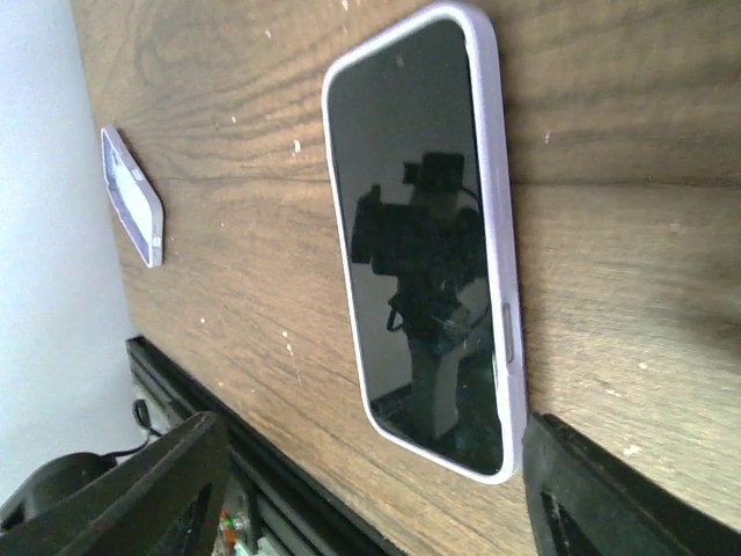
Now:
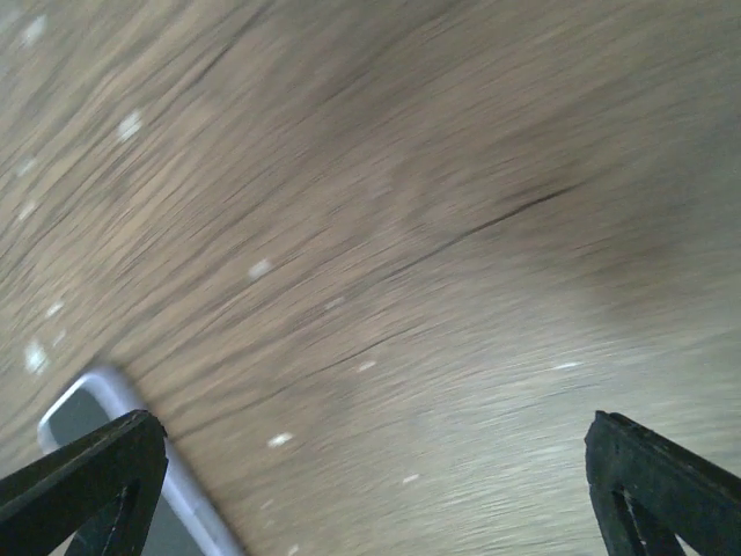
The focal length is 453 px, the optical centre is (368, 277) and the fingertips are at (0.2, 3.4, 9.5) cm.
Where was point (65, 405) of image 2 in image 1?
[374, 58]
